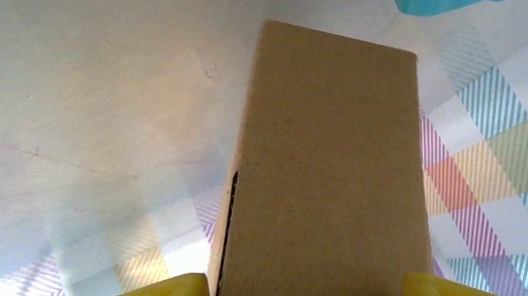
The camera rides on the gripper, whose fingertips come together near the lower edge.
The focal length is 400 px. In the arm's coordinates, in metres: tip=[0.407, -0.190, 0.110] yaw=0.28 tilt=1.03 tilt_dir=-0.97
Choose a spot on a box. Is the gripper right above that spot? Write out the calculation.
Box: at (323, 226)
Where the gripper would land: (305, 293)
Error right in the image: about 0.012 m
Error up in the image: about -0.006 m (as if seen from straight overhead; perspective puts the point's pixel above the landing spot)
Image right, in the arm's axes = (cos(yaw), sin(yaw)) = (cos(0.28), sin(0.28)) = (0.961, 0.276)
Image up, in the arm's axes = (-sin(yaw), cos(yaw)) = (-0.276, 0.961)
Move = error right * image right + error up * image up = 0.012 * (0.961, 0.276) + (-0.006) * (-0.276, 0.961) = (0.013, -0.002) m
Target = tip + move = (0.407, -0.190) + (0.013, -0.002) = (0.420, -0.192) m
Length of the move = sqrt(0.013^2 + (-0.002)^2) = 0.013 m
Lined up (within 0.02 m)? 0.013 < 0.02, so yes
